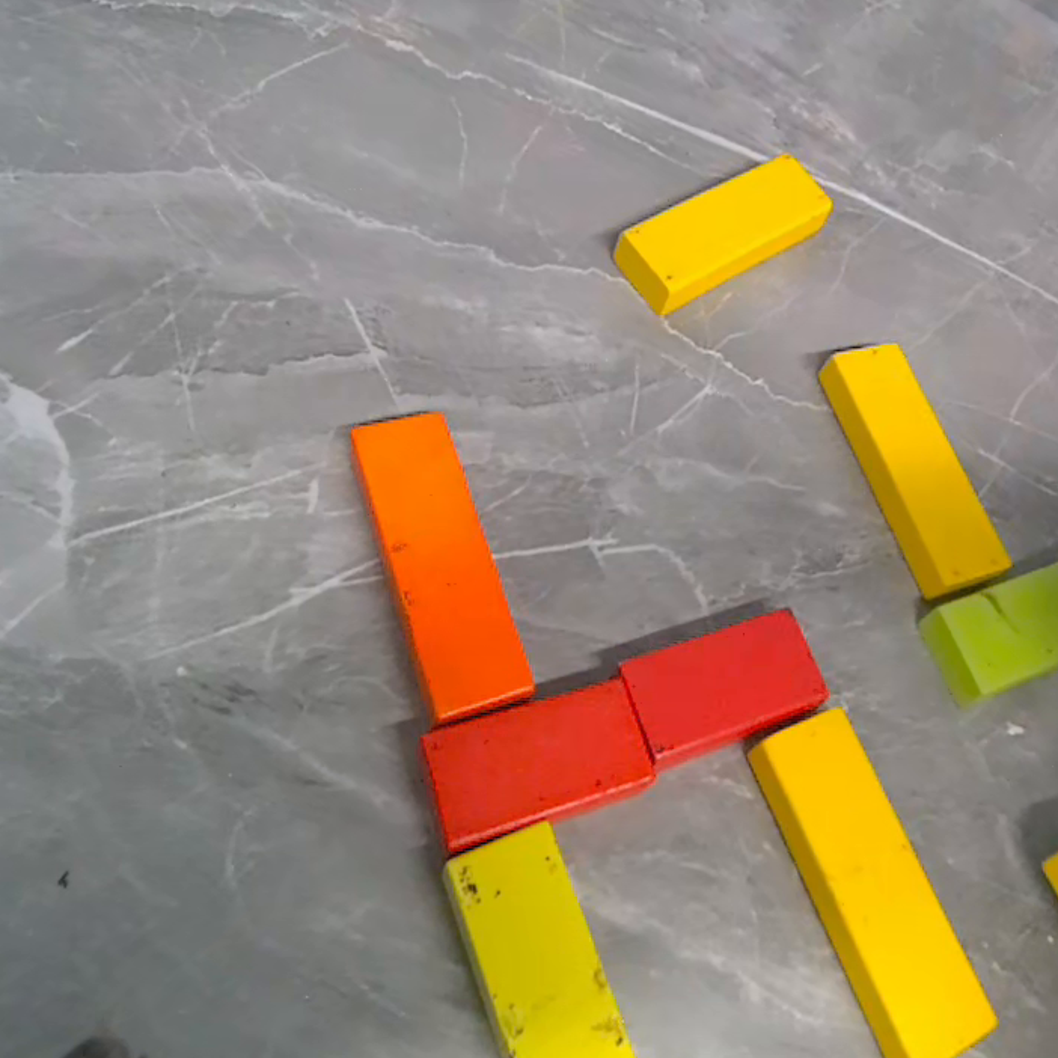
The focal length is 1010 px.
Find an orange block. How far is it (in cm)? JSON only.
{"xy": [448, 587], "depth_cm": 28.8}
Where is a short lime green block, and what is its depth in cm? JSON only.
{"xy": [1030, 624], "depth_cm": 33.8}
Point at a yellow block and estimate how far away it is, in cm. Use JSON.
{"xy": [558, 1019], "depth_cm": 24.7}
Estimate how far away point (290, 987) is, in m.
0.25
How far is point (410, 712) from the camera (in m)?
0.28
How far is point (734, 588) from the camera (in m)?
0.33
